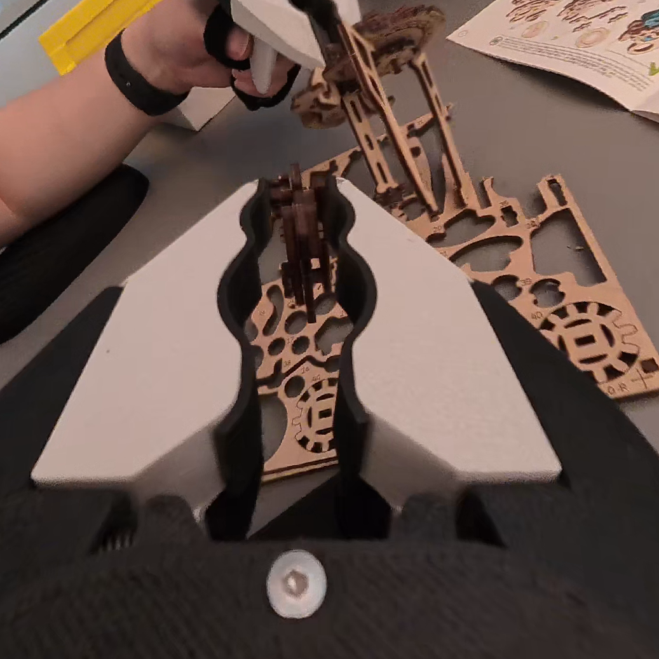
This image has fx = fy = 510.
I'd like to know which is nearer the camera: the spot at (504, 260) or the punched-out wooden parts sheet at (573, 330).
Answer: Closer: the punched-out wooden parts sheet at (573, 330)
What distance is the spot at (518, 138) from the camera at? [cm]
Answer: Roughly 24 cm.
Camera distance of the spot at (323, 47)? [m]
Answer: 0.21 m.
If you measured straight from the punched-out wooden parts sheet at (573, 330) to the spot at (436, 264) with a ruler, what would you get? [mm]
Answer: 100 mm
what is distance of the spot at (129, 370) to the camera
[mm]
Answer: 79 mm, roughly.
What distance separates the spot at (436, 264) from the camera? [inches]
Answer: Depth: 4 in.
